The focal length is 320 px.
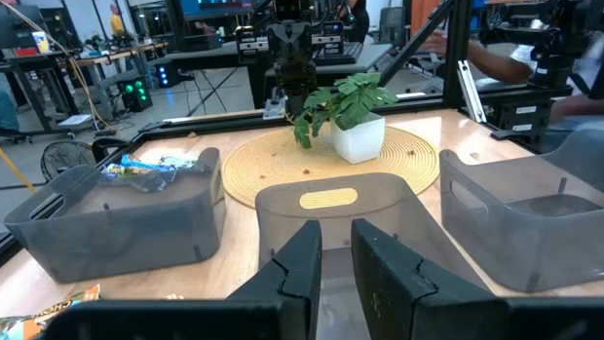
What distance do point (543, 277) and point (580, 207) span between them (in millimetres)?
159

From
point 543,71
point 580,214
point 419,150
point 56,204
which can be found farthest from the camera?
point 543,71

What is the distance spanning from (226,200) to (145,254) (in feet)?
0.50

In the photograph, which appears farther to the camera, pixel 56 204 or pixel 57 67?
pixel 57 67

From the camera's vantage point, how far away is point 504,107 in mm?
748

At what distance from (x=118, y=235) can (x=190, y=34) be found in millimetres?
1122

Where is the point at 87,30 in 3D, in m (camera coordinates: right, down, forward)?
(-2.697, -1.748, 3.952)

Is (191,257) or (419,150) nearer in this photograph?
(191,257)

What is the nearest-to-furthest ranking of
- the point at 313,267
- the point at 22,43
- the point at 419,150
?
1. the point at 313,267
2. the point at 419,150
3. the point at 22,43

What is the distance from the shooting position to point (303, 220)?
303 mm

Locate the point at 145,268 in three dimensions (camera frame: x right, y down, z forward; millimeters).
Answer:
(-167, 105, 333)

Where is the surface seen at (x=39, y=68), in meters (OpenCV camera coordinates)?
(-2.848, -1.099, 3.412)

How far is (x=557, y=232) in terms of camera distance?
0.23 metres

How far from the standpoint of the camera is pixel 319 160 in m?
0.54

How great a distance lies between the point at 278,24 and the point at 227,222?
1.073 feet

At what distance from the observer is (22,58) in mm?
3326

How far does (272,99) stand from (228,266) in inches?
23.00

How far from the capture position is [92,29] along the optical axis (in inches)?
156.55

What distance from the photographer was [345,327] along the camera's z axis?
0.25 metres

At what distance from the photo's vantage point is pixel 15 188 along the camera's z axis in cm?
280.0

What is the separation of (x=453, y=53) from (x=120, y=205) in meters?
0.71

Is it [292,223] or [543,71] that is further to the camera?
[543,71]

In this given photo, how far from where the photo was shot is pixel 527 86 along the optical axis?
0.77m
